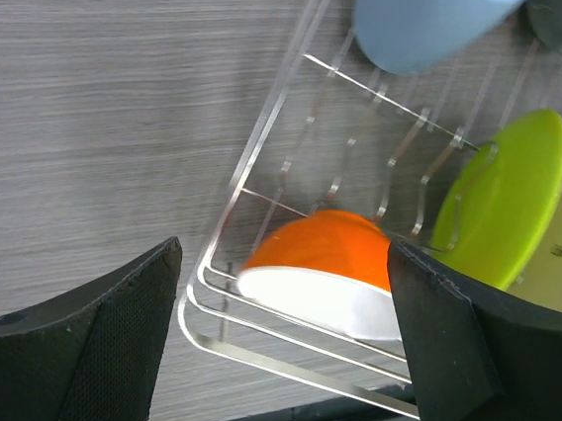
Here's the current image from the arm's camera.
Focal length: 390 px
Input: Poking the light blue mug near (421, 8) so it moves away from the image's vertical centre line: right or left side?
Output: left
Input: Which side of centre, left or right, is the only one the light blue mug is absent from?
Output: left
